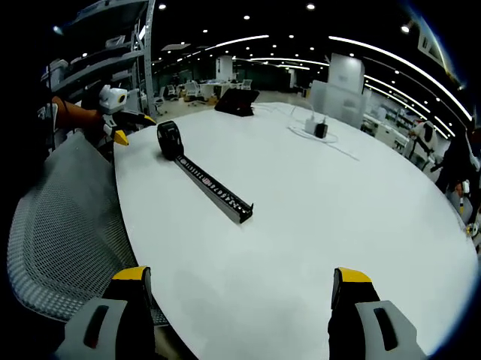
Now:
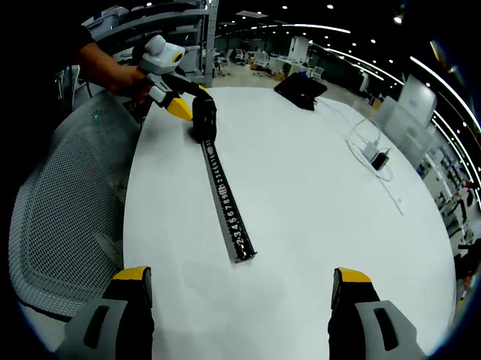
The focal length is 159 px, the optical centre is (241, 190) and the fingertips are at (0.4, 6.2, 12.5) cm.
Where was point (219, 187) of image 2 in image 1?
[203, 181]
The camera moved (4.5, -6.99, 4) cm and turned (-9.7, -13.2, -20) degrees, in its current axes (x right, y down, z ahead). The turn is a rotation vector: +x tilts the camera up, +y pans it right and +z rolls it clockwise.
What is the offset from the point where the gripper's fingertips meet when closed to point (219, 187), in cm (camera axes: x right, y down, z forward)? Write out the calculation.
Match in image 1: (203, 181)
Lens distortion: small
Corrected for the turn = (203, 181) rotated by (9.7, 13.2, 20) degrees = (249, 148)
Shift in y = 148 − 187 = -39 px
Pixels from centre = 148 − 190 = -42 px
Depth = (focal length × move down − pixels from centre × move ahead) ÷ shift = (159 × (-6.99) − (-42) × 4) ÷ (-39) = (-1111.41 − (-168)) ÷ (-39) = -943.41 ÷ (-39) = 24.2 cm
Right of the camera ≈ -3.5 cm
Down from the camera ≈ -0.4 cm
From the fingertips = (right, down, depth) − fingertips = (-3.5, -0.4, 24.2) − (0.4, 6.2, 12.5) = (-3.9, -6.6, 11.7) cm
Between the fingers? no
